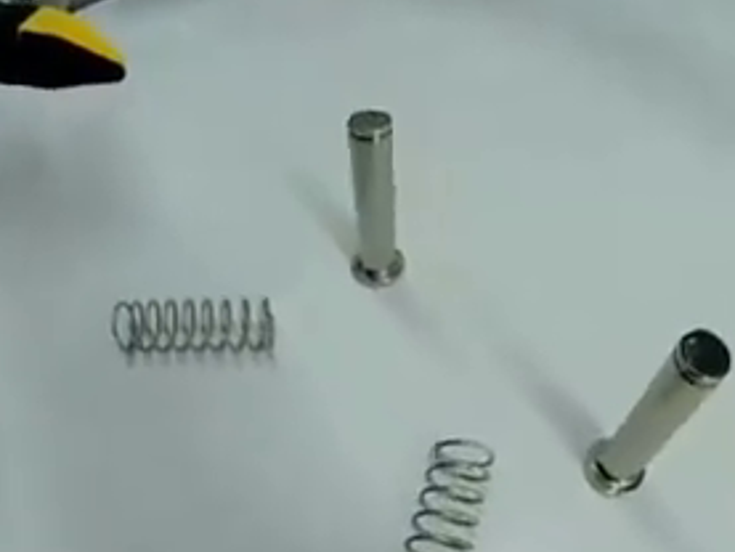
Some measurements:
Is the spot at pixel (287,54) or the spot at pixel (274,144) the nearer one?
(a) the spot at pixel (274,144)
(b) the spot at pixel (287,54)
a

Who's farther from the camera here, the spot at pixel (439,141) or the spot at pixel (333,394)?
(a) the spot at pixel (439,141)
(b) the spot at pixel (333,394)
a

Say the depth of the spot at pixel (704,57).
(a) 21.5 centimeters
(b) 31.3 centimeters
b

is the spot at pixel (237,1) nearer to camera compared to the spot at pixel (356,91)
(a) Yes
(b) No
b

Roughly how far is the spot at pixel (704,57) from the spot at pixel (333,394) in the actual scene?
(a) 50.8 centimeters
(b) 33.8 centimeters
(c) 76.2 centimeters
b

